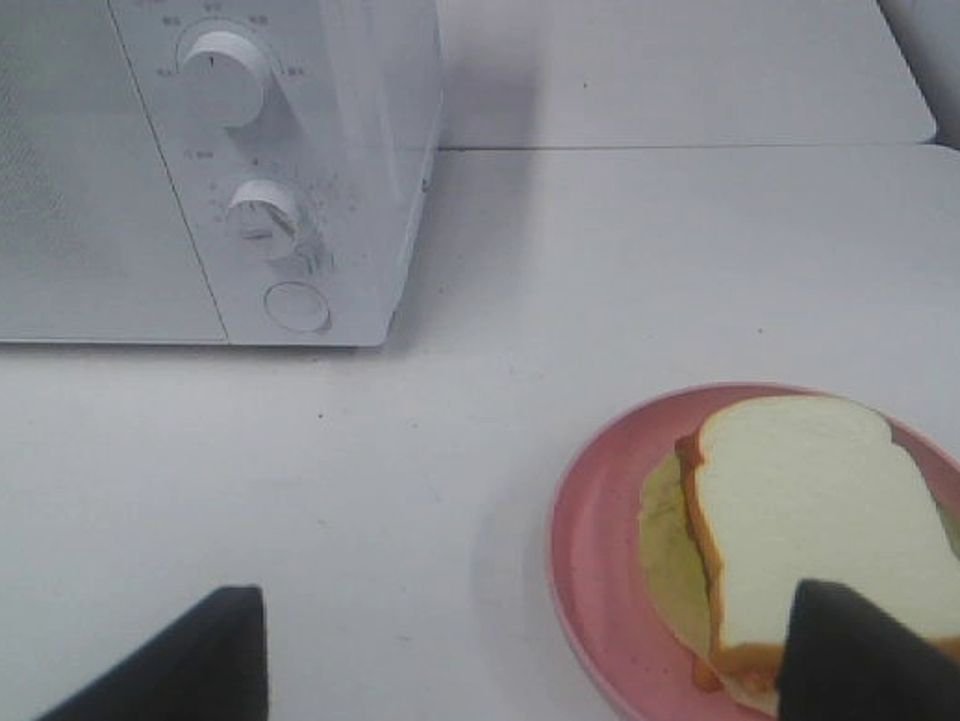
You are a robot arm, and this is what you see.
1. You're looking through the wrist camera. How would you move to aim straight at the plate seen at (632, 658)? Report lengths in inches. Roughly is fine. Spell it out.
Right by two inches, down by seven inches.
2. how far is the microwave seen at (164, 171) off the gripper centerline, left or right? Report lengths in inches. Roughly is fine. Spell it out.
Left by seven inches.
3. Lateral offset, tool tip to the sandwich? Report lengths in inches. Roughly is fine. Spell it out.
Right by five inches.
